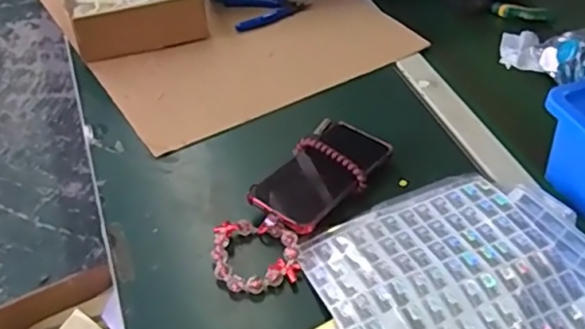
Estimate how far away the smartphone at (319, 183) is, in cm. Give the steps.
Edge pixels: (275, 218), (365, 132)
Physical size parallel to the image plane ≈ 13.1 cm
Apparent size = √((365 - 275)² + (218 - 132)²) = 124 px
Focal length ≈ 630 px
Depth = focal length × physical size / apparent size = 630 × 13.1 / 124 = 66.6 cm
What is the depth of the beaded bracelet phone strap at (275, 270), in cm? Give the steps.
Edge pixels: (211, 255), (298, 255)
Physical size parallel to the image plane ≈ 8.4 cm
Apparent size = 298 - 211 = 87 px
Depth = focal length × physical size / apparent size = 630 × 8.4 / 87 = 60.8 cm
